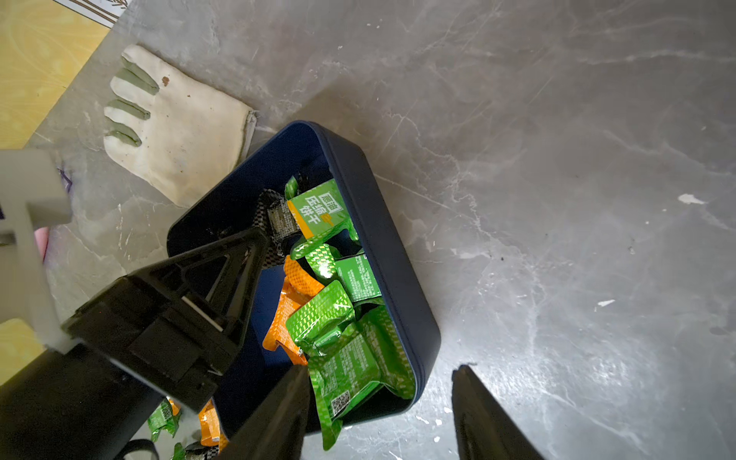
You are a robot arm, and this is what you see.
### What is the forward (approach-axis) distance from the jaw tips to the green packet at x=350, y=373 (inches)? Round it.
2 in ahead.

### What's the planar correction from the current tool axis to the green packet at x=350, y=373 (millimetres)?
Move the gripper 16 mm to the left and 73 mm down.

